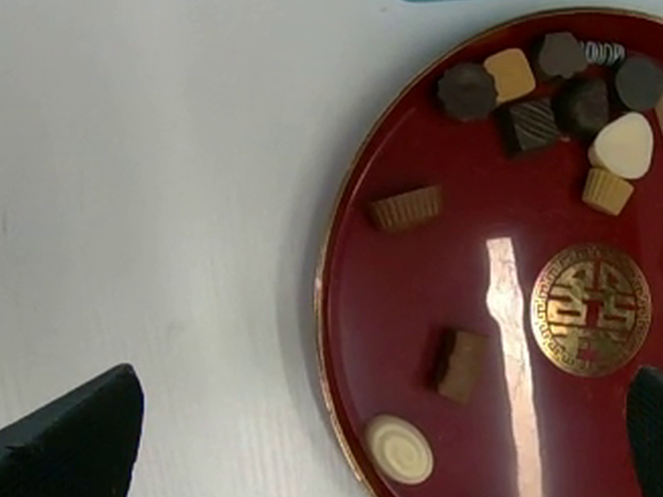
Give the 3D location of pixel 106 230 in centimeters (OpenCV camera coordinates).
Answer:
(-10.0, -0.8, 36.6)

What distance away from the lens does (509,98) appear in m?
0.389

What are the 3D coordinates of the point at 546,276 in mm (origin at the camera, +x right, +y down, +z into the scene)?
(110, 15, 400)

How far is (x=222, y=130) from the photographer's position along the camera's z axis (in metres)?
0.378

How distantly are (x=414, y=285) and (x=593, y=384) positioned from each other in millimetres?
111

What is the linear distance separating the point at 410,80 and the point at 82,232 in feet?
0.559

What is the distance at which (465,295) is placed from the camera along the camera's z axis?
1.285ft

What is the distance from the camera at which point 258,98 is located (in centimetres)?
38.1

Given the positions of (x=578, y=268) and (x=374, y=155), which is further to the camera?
(x=578, y=268)

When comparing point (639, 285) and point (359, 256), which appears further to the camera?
point (639, 285)

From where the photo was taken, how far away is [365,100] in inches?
15.38

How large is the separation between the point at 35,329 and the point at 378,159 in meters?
0.172

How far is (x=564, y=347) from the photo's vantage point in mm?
400

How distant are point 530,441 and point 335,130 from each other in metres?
0.184

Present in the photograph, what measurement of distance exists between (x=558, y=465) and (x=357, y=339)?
0.412 ft

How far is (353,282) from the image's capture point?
1.247 ft

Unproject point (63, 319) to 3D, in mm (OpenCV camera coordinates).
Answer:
(-117, 32, 361)

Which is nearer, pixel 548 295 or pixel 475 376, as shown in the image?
pixel 475 376

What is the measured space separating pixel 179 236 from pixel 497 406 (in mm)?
176

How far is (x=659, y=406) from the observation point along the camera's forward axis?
0.127m

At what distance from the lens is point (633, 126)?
395mm
